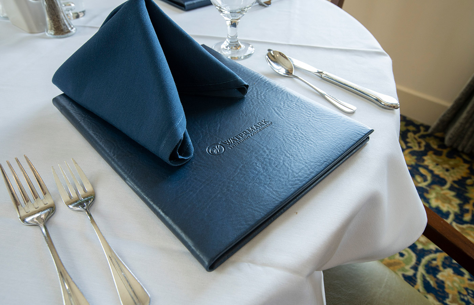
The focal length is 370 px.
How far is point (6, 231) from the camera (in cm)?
33.5
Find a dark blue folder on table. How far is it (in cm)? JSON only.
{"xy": [228, 161], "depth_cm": 36.0}
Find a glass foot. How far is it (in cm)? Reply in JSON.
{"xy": [234, 52], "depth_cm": 56.5}
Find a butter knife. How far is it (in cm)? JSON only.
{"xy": [349, 86], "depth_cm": 48.4}
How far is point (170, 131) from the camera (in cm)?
34.8
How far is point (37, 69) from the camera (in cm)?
53.6
